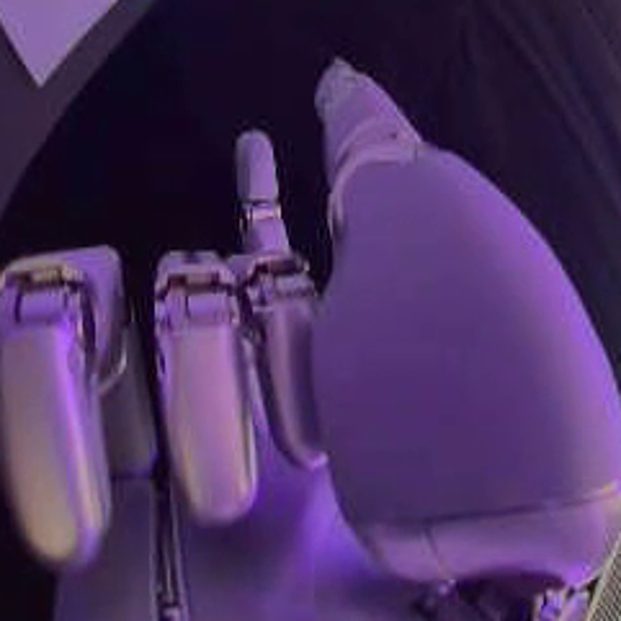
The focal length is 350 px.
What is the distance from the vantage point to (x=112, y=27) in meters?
0.215

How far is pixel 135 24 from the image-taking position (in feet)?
0.767

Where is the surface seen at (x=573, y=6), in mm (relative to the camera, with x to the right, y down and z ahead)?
(919, -810, 769)

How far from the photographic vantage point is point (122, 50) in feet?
0.773

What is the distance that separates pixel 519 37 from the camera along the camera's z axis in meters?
0.716

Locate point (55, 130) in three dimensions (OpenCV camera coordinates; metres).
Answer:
(-0.212, -0.104, 0.223)

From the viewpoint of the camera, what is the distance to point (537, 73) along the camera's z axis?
2.389 feet

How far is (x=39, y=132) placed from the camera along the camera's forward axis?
0.686 ft

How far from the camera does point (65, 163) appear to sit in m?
0.237

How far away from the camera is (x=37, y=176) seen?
0.226 metres

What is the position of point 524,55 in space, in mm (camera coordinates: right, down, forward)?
(592, -544, 719)

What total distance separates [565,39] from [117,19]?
121.5 centimetres

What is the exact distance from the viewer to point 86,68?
217mm
